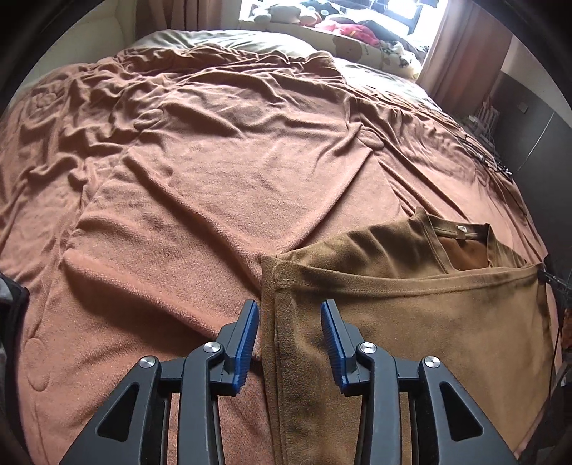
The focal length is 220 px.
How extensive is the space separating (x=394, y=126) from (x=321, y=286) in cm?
40.7

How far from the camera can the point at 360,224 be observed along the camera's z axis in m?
0.224

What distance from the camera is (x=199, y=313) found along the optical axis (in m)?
0.137

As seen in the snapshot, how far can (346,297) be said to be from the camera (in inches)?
6.11

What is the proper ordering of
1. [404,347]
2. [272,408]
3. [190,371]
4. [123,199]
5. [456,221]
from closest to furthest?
[190,371], [272,408], [404,347], [123,199], [456,221]

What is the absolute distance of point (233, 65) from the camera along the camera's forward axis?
0.419 m

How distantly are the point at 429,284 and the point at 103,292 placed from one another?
0.278 meters

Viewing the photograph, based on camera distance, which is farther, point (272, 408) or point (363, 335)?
point (363, 335)

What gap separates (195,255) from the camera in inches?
6.58

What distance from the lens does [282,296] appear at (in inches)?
5.60

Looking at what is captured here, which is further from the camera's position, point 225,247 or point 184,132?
point 184,132

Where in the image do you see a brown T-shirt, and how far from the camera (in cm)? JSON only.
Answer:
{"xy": [410, 322], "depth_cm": 15.0}

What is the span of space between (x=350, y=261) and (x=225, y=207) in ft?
0.407

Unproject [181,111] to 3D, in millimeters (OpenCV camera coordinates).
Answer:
(-170, -219, 273)

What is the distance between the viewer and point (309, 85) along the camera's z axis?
1.210ft

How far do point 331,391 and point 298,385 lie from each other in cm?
2.3

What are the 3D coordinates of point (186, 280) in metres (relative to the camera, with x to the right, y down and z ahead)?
(-0.077, 0.025, 0.153)

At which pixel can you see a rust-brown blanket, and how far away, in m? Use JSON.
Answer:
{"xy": [232, 150], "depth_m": 0.260}

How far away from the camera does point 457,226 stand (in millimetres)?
236
